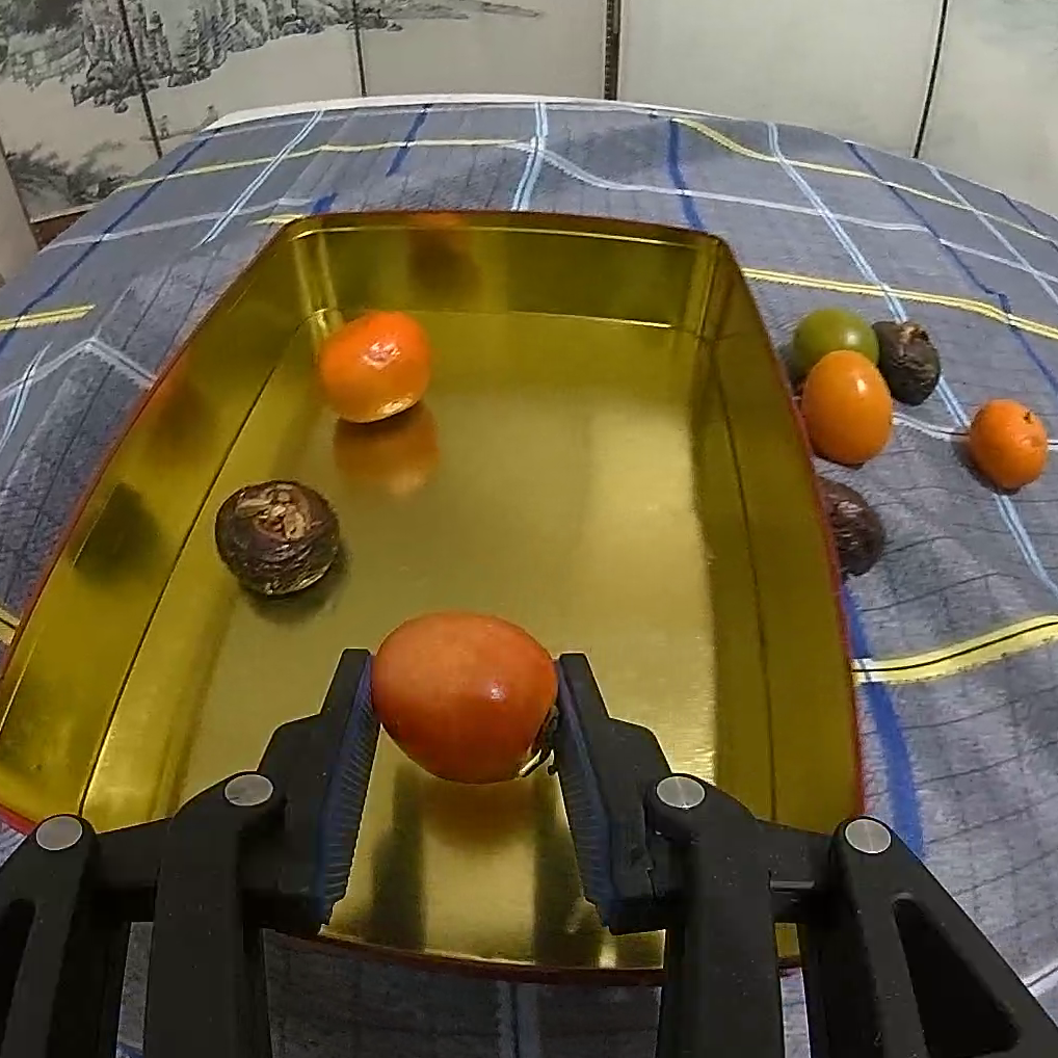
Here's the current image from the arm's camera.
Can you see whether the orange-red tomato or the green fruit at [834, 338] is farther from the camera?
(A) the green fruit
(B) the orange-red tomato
(A)
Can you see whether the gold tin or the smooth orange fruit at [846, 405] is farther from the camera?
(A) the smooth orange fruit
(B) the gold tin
(A)
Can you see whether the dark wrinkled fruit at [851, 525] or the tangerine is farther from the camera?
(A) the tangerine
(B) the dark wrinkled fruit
(A)
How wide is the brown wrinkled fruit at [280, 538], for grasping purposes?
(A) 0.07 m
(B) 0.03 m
(B)
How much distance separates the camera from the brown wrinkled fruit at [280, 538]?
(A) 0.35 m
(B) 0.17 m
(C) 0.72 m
(B)
